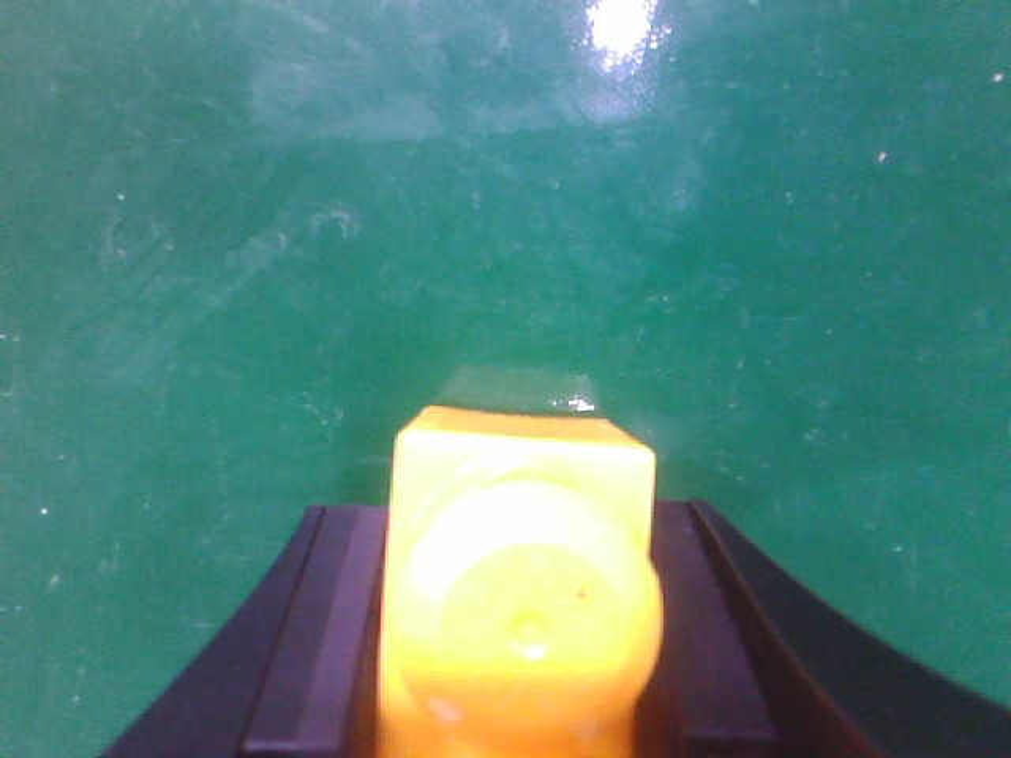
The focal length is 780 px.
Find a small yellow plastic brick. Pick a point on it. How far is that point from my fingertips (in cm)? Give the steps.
Where the fingertips would meet: pixel (503, 549), depth ≈ 12.0 cm
Small yellow plastic brick: pixel (522, 632), depth ≈ 8.7 cm
Ahead = object depth - fingertip depth = 8.7 - 12.0 = -3.3 cm
Right of the fingertips ≈ 0.2 cm
Down from the fingertips ≈ 0.1 cm
Straight-line distance = √(ahead² + right² + down²) = √((-3.3)² + 0.2² + 0.1²) = 3.3 cm
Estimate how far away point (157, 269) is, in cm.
14.3
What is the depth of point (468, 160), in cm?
14.0
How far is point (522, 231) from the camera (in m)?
0.140
